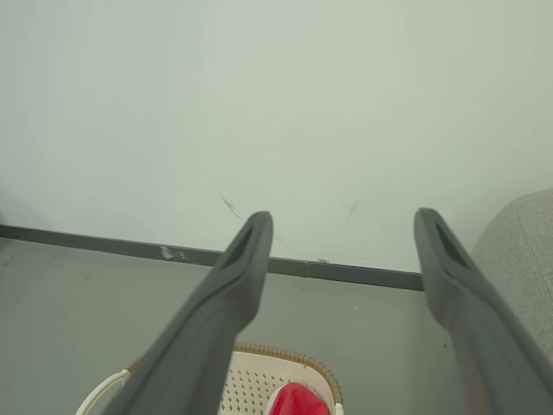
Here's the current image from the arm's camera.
What's the camera depth reading for point 118,250?
a. 200.0 centimeters
b. 65.6 centimeters
c. 137.9 centimeters
d. 95.1 centimeters
Answer: d. 95.1 centimeters
between point 496,253 and point 391,288 which is further from camera
a. point 496,253
b. point 391,288
Answer: b. point 391,288
What distance separates point 545,229 from the camera?
a. 32.7 centimeters
b. 18.6 centimeters
Answer: a. 32.7 centimeters
How far is point 545,229 away from point 496,253?
a. 45.7 centimeters
b. 11.6 centimeters
c. 23.1 centimeters
d. 5.9 centimeters
Answer: d. 5.9 centimeters
Depth reading at point 244,149?
a. 226.5 centimeters
b. 66.3 centimeters
c. 99.8 centimeters
d. 150.3 centimeters
Answer: b. 66.3 centimeters
Do you think point 352,267 or point 122,265 is closer to the camera?
a. point 122,265
b. point 352,267
Answer: b. point 352,267
